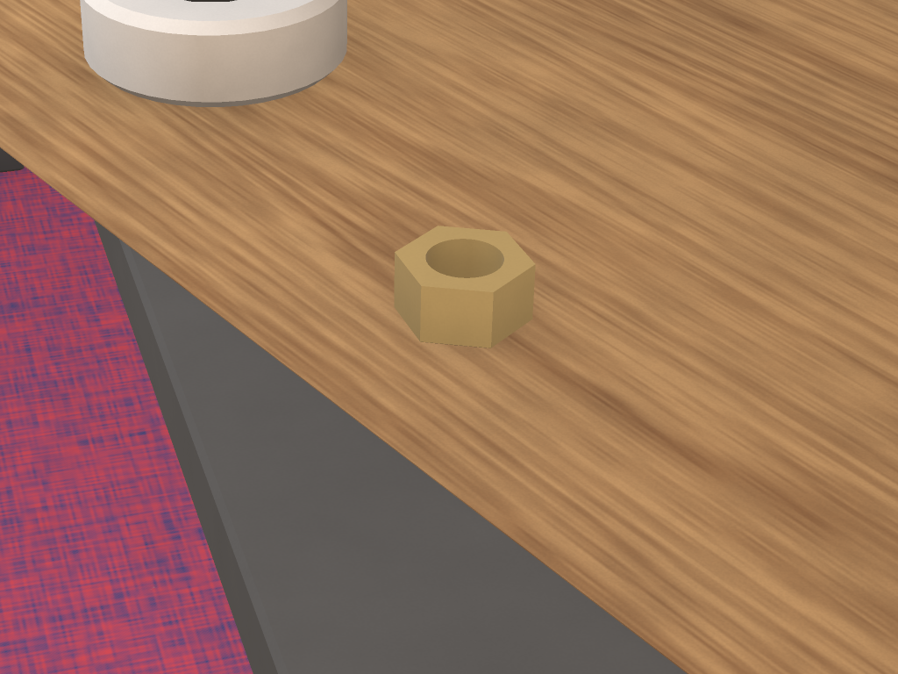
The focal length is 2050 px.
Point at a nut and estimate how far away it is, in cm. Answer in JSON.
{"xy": [464, 286], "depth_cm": 62.7}
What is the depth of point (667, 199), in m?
0.722
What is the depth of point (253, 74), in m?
0.767
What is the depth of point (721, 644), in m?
0.520
